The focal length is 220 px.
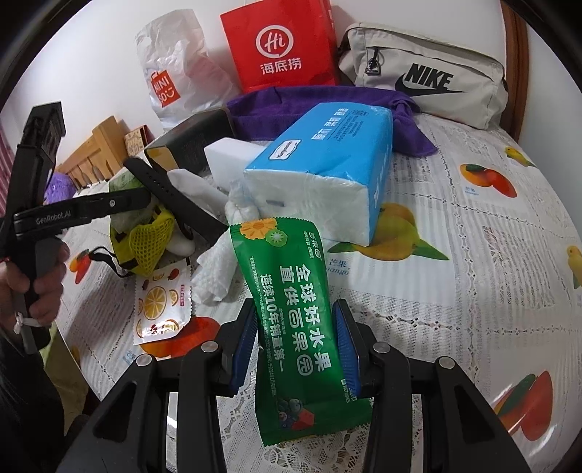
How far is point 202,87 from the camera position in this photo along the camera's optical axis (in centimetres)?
39.5

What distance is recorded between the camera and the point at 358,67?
340 mm

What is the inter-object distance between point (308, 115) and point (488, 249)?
0.679ft

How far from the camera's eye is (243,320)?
0.305ft

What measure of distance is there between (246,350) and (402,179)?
204 millimetres

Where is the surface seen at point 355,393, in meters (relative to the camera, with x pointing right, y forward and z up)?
(0.020, 0.063, -0.050)

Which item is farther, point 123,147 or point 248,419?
point 123,147

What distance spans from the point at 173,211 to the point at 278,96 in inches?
16.00

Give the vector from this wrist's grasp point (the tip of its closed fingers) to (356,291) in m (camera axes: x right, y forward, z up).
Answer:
(0.037, 0.005, 0.009)

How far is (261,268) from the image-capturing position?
4.53 inches

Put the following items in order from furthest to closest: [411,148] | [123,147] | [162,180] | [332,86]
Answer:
[123,147] > [332,86] > [411,148] > [162,180]

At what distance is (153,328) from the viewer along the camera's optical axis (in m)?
0.135

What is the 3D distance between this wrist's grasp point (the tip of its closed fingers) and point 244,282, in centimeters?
4.6

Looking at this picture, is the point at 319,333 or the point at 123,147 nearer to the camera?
the point at 319,333

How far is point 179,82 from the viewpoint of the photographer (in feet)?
1.187

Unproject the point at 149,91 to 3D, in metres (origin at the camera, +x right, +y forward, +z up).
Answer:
(-0.410, 0.409, 0.436)

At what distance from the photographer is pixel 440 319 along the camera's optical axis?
111 millimetres

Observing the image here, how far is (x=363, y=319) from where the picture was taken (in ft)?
0.401

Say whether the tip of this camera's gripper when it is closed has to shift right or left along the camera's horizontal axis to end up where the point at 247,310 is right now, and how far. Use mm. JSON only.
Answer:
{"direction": "left", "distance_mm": 24}

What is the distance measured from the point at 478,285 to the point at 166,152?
34.8 cm

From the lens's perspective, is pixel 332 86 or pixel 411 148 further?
pixel 332 86

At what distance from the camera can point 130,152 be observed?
0.752m

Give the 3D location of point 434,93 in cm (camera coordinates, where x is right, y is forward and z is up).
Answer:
(25.6, 28.2, 28.6)

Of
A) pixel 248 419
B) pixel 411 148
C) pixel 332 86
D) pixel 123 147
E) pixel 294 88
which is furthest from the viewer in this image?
pixel 123 147

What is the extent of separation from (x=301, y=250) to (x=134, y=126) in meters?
1.074

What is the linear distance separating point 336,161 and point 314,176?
0.018 m

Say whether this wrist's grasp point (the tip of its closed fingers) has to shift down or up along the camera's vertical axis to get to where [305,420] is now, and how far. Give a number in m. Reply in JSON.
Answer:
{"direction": "down", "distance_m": 0.043}
